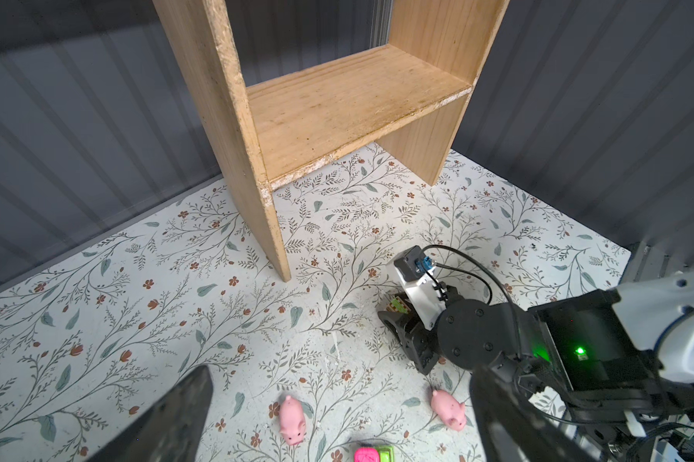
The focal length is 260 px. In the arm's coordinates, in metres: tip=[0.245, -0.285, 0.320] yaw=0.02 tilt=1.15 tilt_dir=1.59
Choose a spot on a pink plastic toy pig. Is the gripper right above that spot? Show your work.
Pink plastic toy pig: pixel (292, 411)
Spot straight below the gripper: (335, 436)
Gap right in the picture: about -0.056 m
Gap up in the picture: about 0.022 m
Picture right, in the arm's axes = (cos(yaw), sin(yaw)) = (cos(0.02), sin(0.02)) = (1.000, 0.020)
Picture up, in the arm's axes = (-sin(yaw), cos(yaw)) = (-0.020, 1.000)
Move = gap right * picture right + gap up * picture up = -0.056 * (1.000, 0.020) + 0.022 * (-0.020, 1.000) = (-0.056, 0.021) m
New position = tip + move = (0.245, -0.285) + (-0.056, 0.021) = (0.189, -0.264) m
Length of the move = sqrt((-0.056)^2 + 0.021^2) = 0.060 m
Lined up (within 0.02 m)? 0.060 >= 0.02, so no
